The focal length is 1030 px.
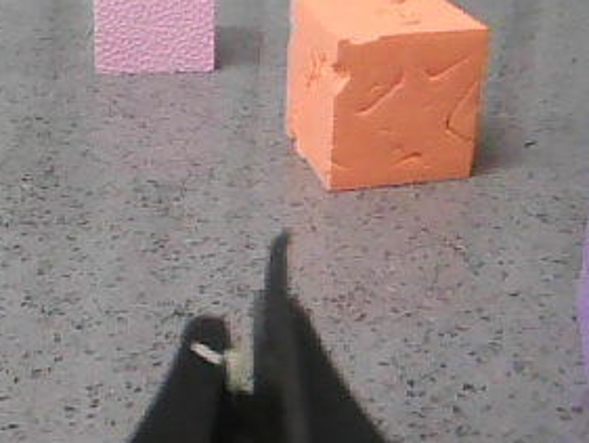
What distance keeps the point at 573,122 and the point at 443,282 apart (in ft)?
0.524

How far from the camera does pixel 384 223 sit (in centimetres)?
37.4

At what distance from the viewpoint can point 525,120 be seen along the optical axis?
18.35 inches

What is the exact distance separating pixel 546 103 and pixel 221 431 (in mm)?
419

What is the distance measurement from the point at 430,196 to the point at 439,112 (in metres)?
0.032

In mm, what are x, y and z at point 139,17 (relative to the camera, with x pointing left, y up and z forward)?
(76, 99, 495)

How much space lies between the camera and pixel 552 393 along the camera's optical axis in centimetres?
29.0

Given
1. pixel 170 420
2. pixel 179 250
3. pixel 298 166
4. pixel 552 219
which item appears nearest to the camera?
pixel 170 420

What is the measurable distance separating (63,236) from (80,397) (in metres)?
0.091

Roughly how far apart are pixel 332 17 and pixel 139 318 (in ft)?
0.469

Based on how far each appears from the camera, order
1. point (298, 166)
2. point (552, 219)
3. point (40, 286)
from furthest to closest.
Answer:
point (298, 166) > point (552, 219) > point (40, 286)

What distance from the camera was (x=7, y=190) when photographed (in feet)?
1.273

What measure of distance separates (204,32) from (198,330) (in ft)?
1.349

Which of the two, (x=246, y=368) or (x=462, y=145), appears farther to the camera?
(x=462, y=145)

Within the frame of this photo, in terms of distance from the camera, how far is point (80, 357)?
29.5 centimetres

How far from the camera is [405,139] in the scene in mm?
393

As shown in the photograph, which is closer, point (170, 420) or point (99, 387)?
point (170, 420)

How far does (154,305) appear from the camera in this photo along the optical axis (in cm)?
32.1

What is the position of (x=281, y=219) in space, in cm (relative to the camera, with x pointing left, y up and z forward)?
(0.5, 0.1, 37.4)

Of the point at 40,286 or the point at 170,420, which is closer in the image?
the point at 170,420

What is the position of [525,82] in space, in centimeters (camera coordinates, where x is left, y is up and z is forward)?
(-11.3, 6.8, 51.2)

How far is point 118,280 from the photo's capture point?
13.15 inches

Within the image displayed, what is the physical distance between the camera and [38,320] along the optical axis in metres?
0.312
